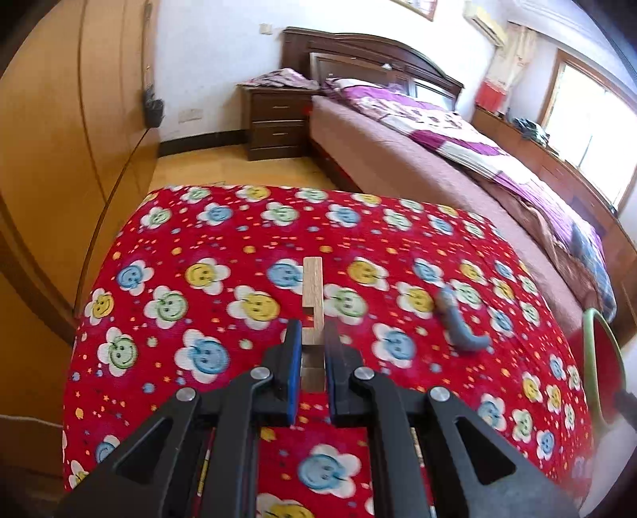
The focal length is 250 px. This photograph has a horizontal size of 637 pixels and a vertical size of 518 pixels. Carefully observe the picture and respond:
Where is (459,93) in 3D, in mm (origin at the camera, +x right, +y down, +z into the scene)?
(1688, -1989, 1982)

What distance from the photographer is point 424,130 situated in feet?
3.325

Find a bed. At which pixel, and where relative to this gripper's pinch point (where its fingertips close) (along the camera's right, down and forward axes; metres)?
[438, 167], offset (0.473, -0.406, 0.677)

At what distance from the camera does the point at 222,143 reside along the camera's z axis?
1622 mm

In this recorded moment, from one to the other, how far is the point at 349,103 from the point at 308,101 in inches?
11.25

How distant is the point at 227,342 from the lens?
16.3 cm

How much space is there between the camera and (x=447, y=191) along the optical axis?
726mm

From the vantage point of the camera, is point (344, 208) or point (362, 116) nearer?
point (344, 208)

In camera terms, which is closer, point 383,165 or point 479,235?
point 479,235

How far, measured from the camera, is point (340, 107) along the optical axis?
1231 millimetres

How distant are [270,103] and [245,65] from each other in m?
0.437

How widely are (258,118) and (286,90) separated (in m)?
0.252

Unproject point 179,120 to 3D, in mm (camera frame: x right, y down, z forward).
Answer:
(-981, -1027, 1339)

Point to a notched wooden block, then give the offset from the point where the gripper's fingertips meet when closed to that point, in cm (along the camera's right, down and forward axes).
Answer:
(311, 296), offset (-0.2, -1.8, -0.3)

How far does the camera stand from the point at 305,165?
5.098ft

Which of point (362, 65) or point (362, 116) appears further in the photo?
point (362, 65)

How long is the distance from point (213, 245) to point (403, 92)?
7.522ft

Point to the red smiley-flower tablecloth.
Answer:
(222,319)

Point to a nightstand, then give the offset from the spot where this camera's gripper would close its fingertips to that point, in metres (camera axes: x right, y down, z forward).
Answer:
(275, 124), offset (-0.262, -0.936, 1.259)

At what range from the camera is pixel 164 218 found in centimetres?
23.7

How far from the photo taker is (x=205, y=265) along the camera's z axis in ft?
0.673
